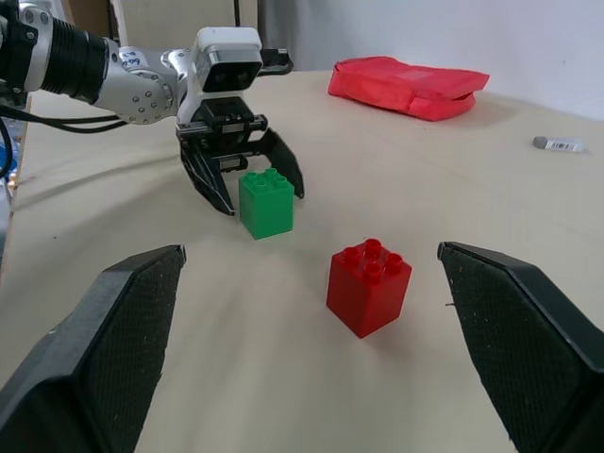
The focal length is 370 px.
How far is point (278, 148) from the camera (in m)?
0.333
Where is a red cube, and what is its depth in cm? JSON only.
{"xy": [370, 277], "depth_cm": 18.7}
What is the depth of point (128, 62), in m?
0.309
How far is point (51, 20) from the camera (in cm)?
26.9
